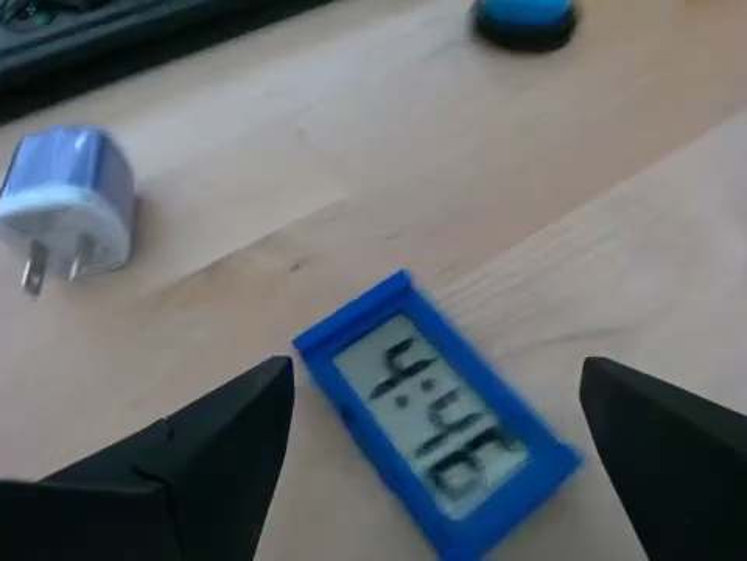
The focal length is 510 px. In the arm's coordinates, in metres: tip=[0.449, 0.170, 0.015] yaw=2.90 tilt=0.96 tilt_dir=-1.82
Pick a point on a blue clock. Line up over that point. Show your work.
Blue clock: at (436, 409)
Where the gripper would land: (434, 386)
Error right in the image ≈ 0.000 m
Error up in the image ≈ -0.006 m
Image right, in the arm's axes = (cos(yaw), sin(yaw)) = (cos(2.90), sin(2.90)) = (-0.971, 0.239)
Image up, in the arm's axes = (-sin(yaw), cos(yaw)) = (-0.239, -0.971)
Move = error right * image right + error up * image up = 0.000 * (-0.971, 0.239) + (-0.006) * (-0.239, -0.971) = (0.001, 0.006) m
Goal = tip + move = (0.449, 0.170) + (0.001, 0.006) = (0.450, 0.176) m
Distance to move = sqrt(0.001^2 + 0.006^2) = 0.006 m
Lined up already (within 0.02 m)? 0.006 < 0.02, so yes
